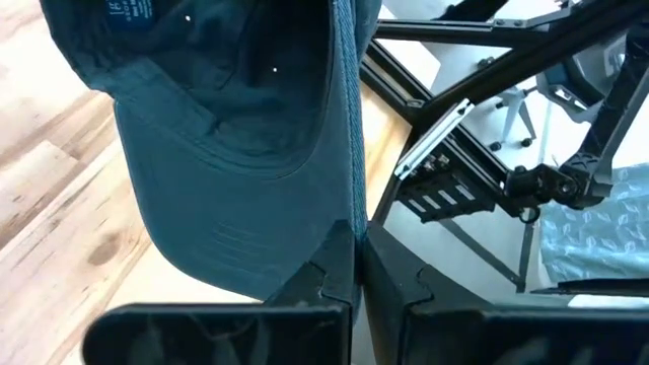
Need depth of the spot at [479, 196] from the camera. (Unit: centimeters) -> approx. 62 centimeters
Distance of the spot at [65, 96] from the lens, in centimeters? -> approx. 33 centimeters
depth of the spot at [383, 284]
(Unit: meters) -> approx. 0.07 meters
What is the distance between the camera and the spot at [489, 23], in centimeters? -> approx. 40 centimeters
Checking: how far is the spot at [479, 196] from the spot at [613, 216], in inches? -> approx. 71 inches
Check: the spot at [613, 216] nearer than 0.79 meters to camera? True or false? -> false
